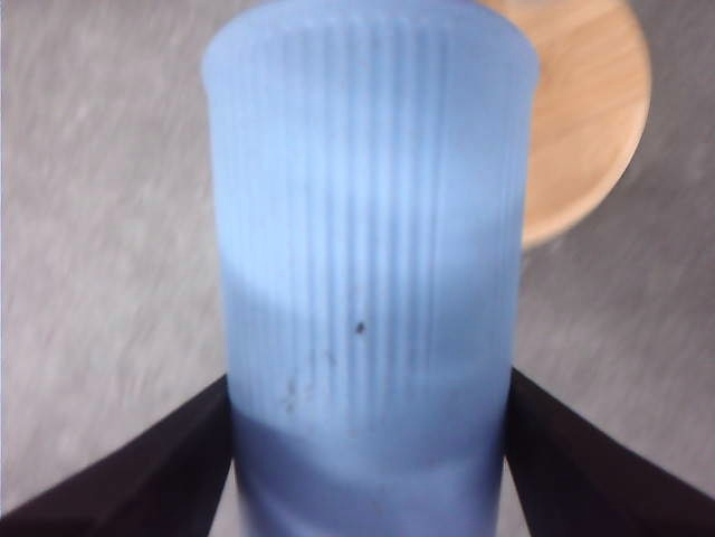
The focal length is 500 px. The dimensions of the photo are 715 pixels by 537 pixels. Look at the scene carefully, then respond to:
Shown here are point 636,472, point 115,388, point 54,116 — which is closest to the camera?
point 636,472

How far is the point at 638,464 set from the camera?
0.248ft

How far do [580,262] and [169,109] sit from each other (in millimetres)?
257

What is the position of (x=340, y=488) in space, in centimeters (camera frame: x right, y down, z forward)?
(-0.5, 3.7, 8.6)

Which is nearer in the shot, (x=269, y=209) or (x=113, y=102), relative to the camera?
(x=269, y=209)

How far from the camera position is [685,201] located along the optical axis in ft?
0.76

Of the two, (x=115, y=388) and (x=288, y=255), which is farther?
(x=115, y=388)

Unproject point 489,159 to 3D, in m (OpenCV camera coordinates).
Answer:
(0.020, -0.017, 0.082)

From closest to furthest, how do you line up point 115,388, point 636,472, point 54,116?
point 636,472 → point 115,388 → point 54,116

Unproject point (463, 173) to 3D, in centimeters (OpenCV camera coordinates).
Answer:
(1.5, -1.5, 7.9)

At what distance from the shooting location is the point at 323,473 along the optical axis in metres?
0.09

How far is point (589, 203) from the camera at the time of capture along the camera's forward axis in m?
0.24

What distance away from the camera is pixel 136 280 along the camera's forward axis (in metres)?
0.32

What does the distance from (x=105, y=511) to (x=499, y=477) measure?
2.86 inches

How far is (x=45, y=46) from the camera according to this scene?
35.4 cm

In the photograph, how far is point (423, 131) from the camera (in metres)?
0.08

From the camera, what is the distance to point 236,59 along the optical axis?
8.0 centimetres

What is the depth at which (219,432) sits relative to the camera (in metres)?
0.10

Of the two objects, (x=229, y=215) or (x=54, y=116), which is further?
(x=54, y=116)

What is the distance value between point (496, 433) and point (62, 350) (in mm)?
321

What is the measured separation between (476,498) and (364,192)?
0.06 meters

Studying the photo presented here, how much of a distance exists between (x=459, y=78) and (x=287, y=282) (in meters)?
0.04
